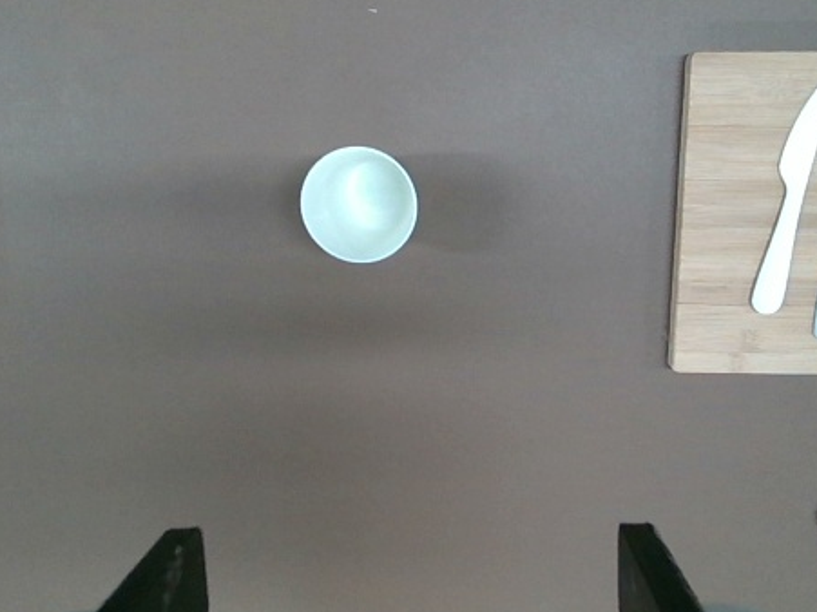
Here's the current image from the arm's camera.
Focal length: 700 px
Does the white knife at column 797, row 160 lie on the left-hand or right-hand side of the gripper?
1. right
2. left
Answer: 1
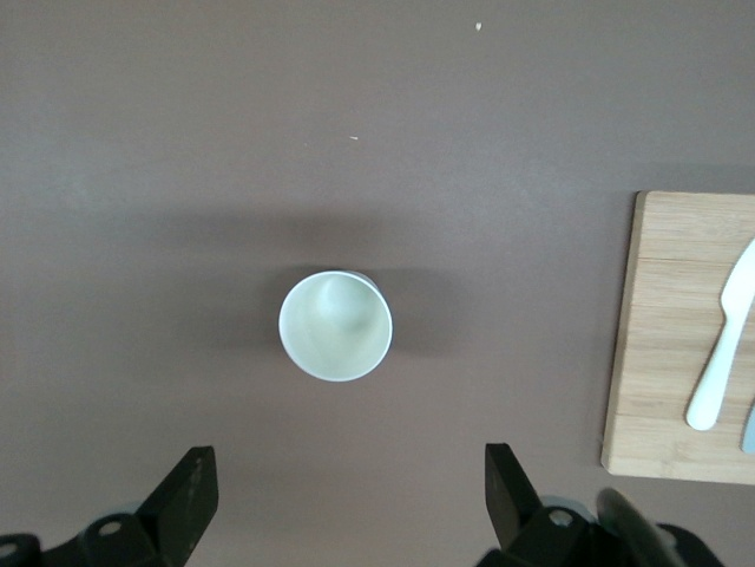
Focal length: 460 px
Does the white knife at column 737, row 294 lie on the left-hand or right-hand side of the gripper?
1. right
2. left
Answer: 1
